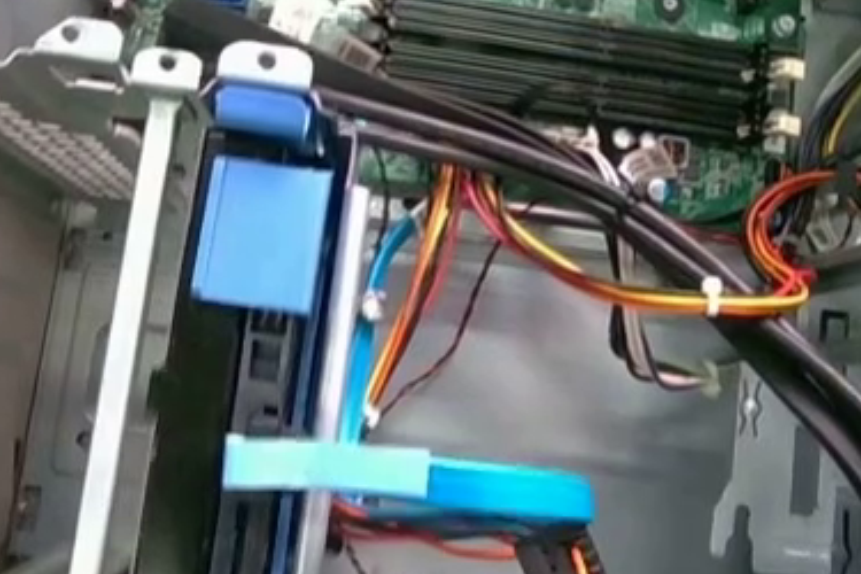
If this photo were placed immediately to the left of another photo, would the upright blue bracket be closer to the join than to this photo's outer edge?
No
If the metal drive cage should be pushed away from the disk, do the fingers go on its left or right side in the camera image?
Right
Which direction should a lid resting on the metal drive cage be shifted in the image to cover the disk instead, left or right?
Right
